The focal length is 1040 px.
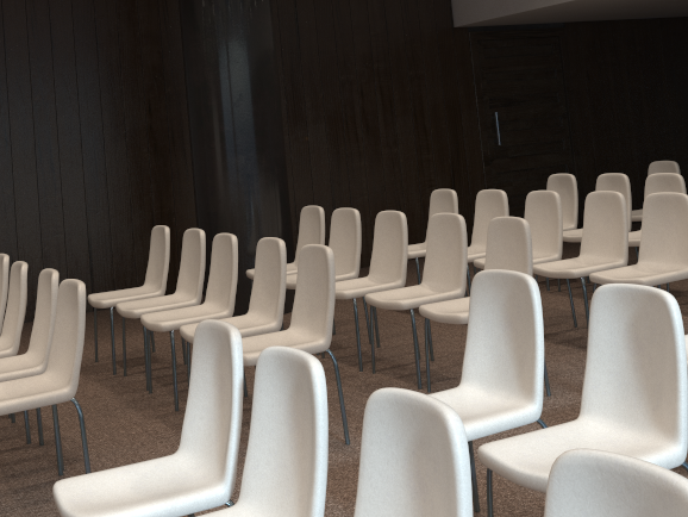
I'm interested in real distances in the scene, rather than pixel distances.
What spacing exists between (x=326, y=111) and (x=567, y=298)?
3553 millimetres

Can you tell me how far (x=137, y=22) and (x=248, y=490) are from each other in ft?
24.6

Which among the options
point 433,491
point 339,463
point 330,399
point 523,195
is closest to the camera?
point 433,491

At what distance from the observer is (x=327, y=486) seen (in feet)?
15.2

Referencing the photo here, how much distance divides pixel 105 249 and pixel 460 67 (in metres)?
4.43

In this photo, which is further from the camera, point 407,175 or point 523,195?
point 523,195

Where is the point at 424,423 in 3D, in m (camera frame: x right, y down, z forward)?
(0.16, 0.33, 2.30)

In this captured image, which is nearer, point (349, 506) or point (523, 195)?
point (349, 506)

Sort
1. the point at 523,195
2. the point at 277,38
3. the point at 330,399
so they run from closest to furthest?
the point at 330,399 < the point at 277,38 < the point at 523,195

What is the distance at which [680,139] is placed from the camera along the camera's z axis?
13.2m

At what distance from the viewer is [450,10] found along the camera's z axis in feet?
37.6

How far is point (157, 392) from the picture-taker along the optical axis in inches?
256

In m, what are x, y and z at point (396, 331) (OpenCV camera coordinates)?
(0.37, 0.50, 7.69)

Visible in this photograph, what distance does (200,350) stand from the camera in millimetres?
3508

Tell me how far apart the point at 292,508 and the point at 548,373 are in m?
3.53

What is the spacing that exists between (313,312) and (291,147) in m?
5.45

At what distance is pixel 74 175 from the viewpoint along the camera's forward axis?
9.61 m

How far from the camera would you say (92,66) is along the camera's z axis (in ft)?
31.5

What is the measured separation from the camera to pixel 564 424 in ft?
11.6

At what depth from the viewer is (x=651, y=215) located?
6.57 metres

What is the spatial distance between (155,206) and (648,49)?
6605mm

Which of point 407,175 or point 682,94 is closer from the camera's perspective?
point 407,175

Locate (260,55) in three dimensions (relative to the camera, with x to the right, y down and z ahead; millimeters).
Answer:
(-692, -1656, 8516)
